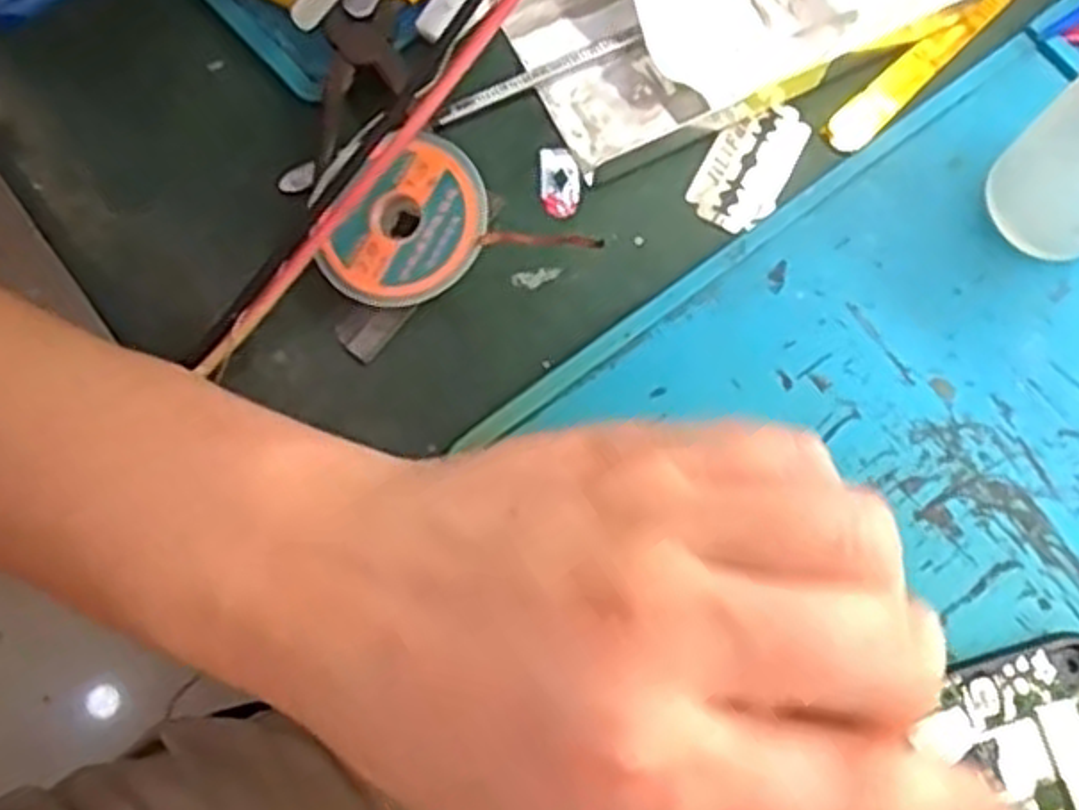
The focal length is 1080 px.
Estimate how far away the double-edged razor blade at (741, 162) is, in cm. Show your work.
Endpoints: (787, 105), (720, 230)
Real size ≈ 4.0 cm
Size in pixels = √((787 - 720)² + (230 - 105)²) = 142 px
Depth = focal length · real size / size in pixels = 1080 · 4.0 / 142 = 30.4 cm
